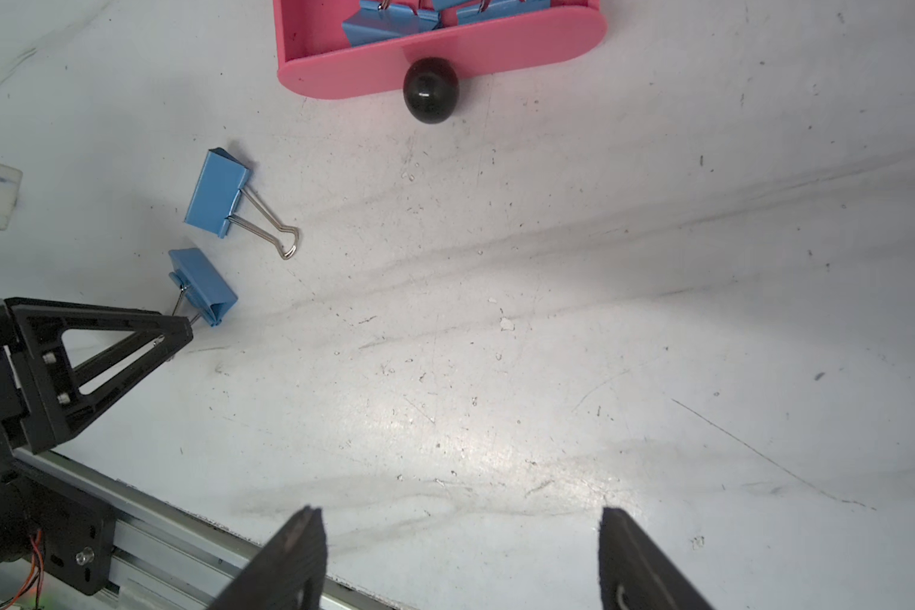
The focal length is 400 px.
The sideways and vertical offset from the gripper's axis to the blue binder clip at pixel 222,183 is 16.1 centimeters left and 3.5 centimeters up.
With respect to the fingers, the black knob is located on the left.
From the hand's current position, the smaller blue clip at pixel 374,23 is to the left.
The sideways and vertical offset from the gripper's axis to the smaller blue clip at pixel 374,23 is 5.2 centimeters left and 11.8 centimeters up.
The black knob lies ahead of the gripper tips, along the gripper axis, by 17.0 centimeters.
